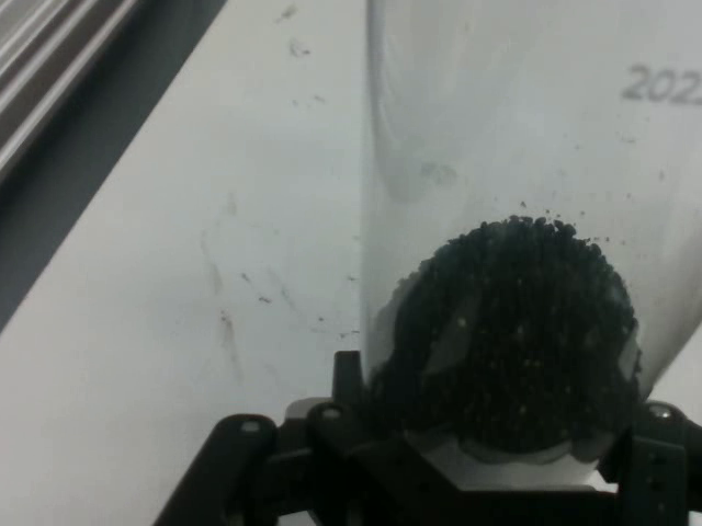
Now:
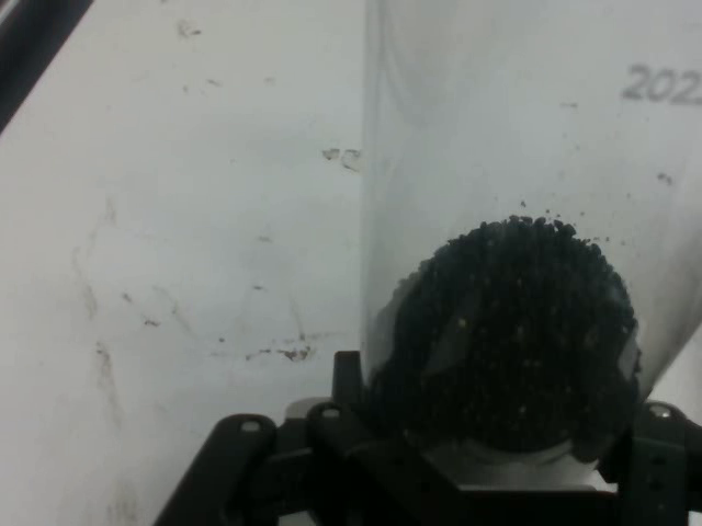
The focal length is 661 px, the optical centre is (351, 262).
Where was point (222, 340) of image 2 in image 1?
[321, 319]
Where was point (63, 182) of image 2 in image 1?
[192, 176]
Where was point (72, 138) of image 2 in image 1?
[200, 139]
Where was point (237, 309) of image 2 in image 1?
[333, 295]
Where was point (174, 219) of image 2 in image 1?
[284, 216]
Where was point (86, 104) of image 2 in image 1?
[211, 110]
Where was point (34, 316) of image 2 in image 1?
[171, 285]
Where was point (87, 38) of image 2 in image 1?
[211, 50]
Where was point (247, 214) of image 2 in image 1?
[343, 216]
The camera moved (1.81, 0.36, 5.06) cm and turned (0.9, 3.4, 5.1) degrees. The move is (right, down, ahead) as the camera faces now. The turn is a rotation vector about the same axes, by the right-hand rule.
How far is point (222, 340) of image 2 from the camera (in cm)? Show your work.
Match in image 1: (321, 319)
Lens distortion: small
Without the rotation = (321, 319) rotated by (-0.9, -3.4, -5.1) degrees = (287, 334)
Parallax in x = 287 - 222 = 65 px
Pixels from centre = 287 - 351 = -64 px
Depth = (focal length · move right - pixels from centre · move ahead) / parallax = (661 · 1.81 - (-64) · 5.06) / 65 = (1196.41 - (-323.84)) / 65 = 1520.25 / 65 = 23.4 cm
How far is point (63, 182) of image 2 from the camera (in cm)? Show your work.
Match in image 1: (192, 176)
Lens distortion: small
Without the rotation = (192, 176) rotated by (-0.9, -3.4, -5.1) degrees = (144, 202)
Parallax in x = 144 - 63 = 81 px
Pixels from centre = 144 - 351 = -207 px
Depth = (focal length · move right - pixels from centre · move ahead) / parallax = (661 · 1.81 - (-207) · 5.06) / 81 = (1196.41 - (-1047.42)) / 81 = 2243.83 / 81 = 27.7 cm
